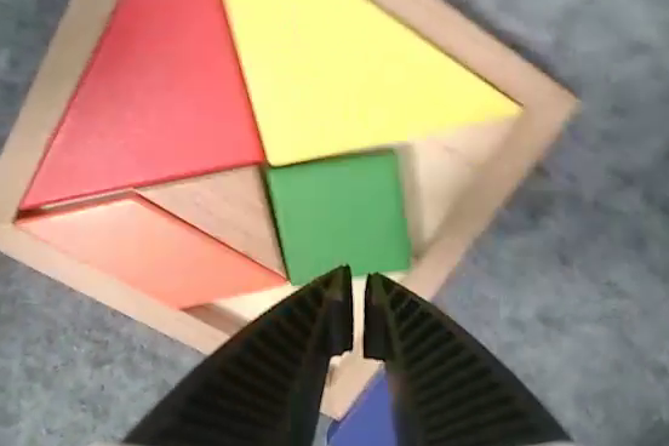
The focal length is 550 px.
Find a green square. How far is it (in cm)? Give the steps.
Position in the image: (338, 213)
Edge pixels: (275, 225), (404, 208)
Size in pixels = √((404 − 275)² + (225 − 208)²) = 130 px
Real size ≈ 3.7 cm
Depth = focal length × real size / size in pixels = 550 × 3.7 / 130 = 15.7 cm
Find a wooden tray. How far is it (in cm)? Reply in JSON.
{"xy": [548, 109], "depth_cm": 14.9}
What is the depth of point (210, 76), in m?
0.145
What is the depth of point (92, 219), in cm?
15.9
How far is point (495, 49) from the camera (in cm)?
14.5
